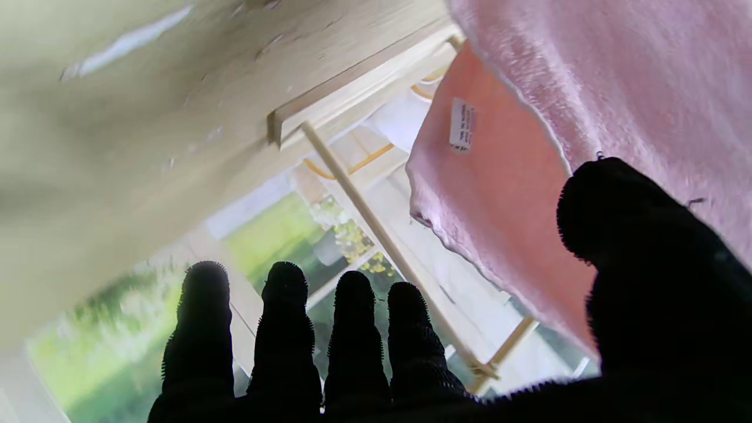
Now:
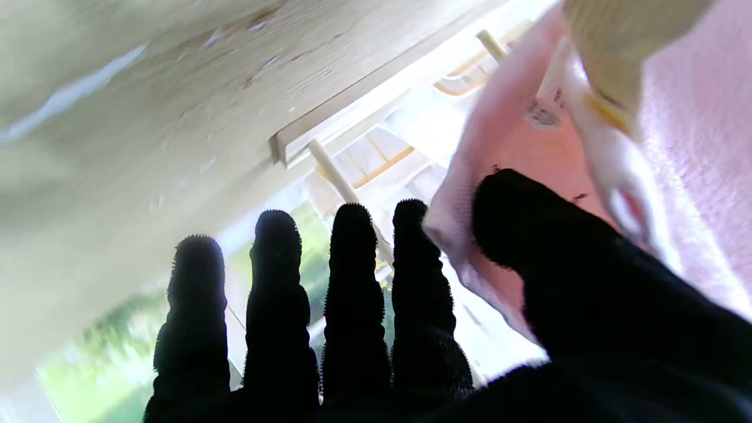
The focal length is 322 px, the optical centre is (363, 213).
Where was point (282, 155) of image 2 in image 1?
[277, 135]
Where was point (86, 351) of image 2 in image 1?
[77, 326]
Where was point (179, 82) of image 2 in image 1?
[207, 45]
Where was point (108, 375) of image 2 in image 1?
[99, 351]
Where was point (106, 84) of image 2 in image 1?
[157, 37]
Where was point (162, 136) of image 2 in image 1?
[185, 94]
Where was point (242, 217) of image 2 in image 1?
[235, 201]
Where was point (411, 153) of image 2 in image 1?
[391, 149]
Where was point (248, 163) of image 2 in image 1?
[247, 138]
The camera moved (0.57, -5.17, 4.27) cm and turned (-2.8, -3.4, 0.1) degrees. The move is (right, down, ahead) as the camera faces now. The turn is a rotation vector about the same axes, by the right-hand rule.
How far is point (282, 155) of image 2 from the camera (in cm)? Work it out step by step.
Match in image 1: (277, 135)
Lens distortion: small
Without the rotation = (277, 135) rotated by (2.8, 3.4, -0.1) degrees = (296, 119)
Parallax in y = 119 − 155 = -36 px
Pixels from centre = 119 − 213 = -94 px
Depth = (focal length × move down − pixels from centre × move ahead) / parallax = (322 × (-5.17) − (-94) × 4.27) / (-36) = (-1664.74 − (-401.38)) / (-36) = -1263.36 / (-36) = 35.1 cm
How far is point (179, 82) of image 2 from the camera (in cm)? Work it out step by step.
Match in image 1: (207, 45)
Lens distortion: small
Without the rotation = (207, 45) rotated by (2.8, 3.4, -0.1) degrees = (226, 30)
Parallax in y = 30 − 82 = -52 px
Pixels from centre = 30 − 213 = -183 px
Depth = (focal length × move down − pixels from centre × move ahead) / parallax = (322 × (-5.17) − (-183) × 4.27) / (-52) = (-1664.74 − (-781.41)) / (-52) = -883.33 / (-52) = 17.0 cm
